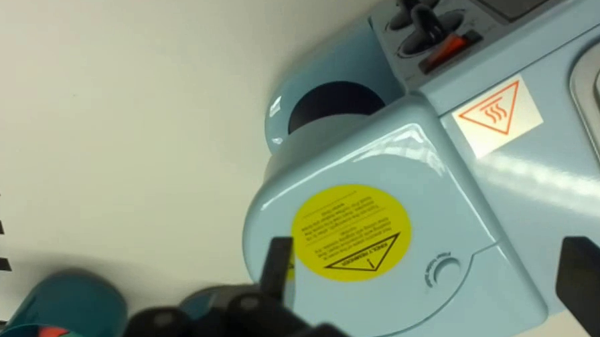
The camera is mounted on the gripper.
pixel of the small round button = (x=447, y=272)
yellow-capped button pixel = No yellow-capped button in this image.
